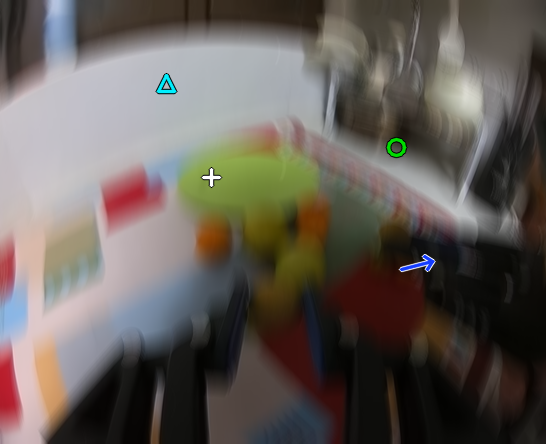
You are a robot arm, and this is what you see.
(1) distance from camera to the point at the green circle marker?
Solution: 51.4 cm, roughly.
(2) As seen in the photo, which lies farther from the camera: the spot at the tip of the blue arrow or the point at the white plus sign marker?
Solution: That's the point at the white plus sign marker.
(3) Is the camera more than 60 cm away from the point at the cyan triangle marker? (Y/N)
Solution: N
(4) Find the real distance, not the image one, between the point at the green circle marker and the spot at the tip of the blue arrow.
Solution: That's roughly 50.7 cm.
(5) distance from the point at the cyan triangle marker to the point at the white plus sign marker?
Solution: Roughly 18.8 cm in a straight line.
